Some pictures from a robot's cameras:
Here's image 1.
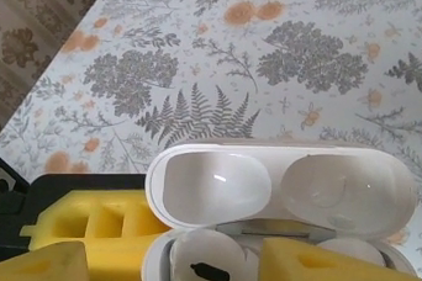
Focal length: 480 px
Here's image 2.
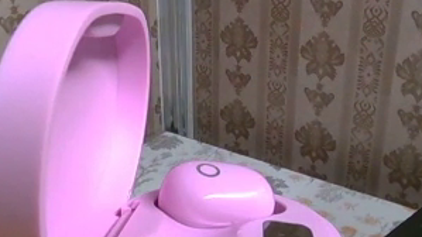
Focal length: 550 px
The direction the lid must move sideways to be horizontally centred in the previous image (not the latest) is left.
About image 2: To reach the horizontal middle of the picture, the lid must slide right.
